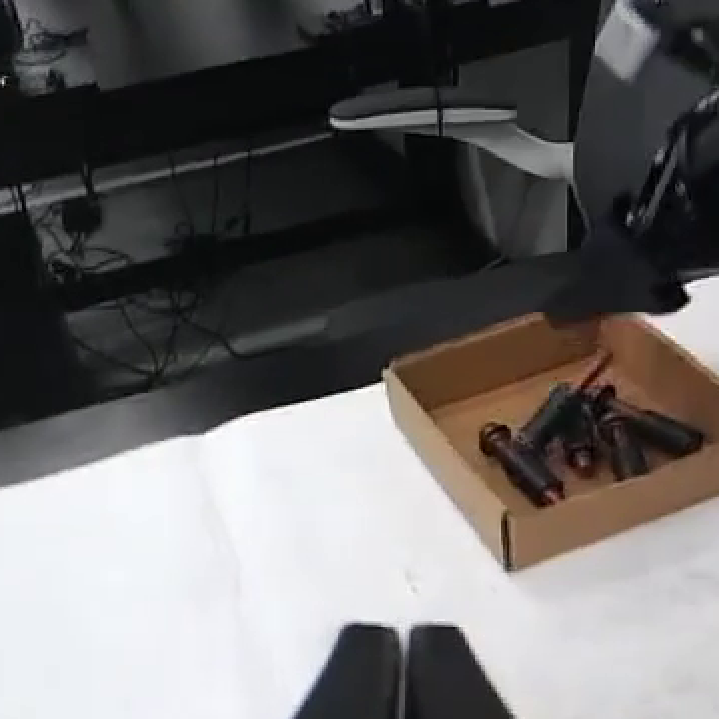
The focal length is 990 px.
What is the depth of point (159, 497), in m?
0.566
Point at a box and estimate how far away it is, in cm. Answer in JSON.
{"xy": [497, 373], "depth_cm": 61.3}
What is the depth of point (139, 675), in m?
0.460
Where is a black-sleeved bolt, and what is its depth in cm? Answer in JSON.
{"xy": [523, 467], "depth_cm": 53.6}
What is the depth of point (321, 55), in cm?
132.4
